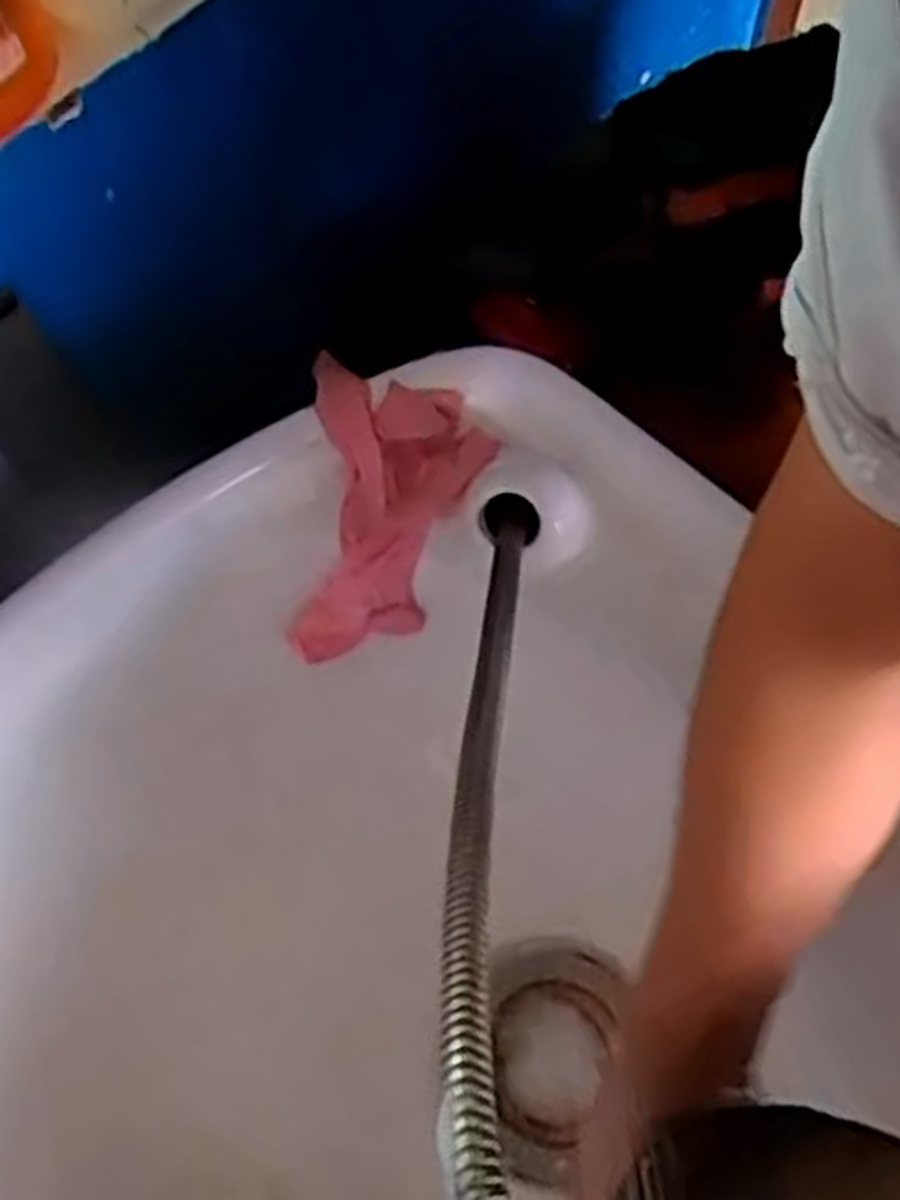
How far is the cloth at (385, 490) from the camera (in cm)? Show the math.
Endpoints: (336, 360), (308, 664)
True size ≈ 15.5 cm
Apparent size = sqrt((336 - 308)^2 + (664 - 360)^2) = 305 px
Focal length ≈ 1110 px
Distance = focal length * true size / apparent size = 1110 * 15.5 / 305 = 56.4 cm
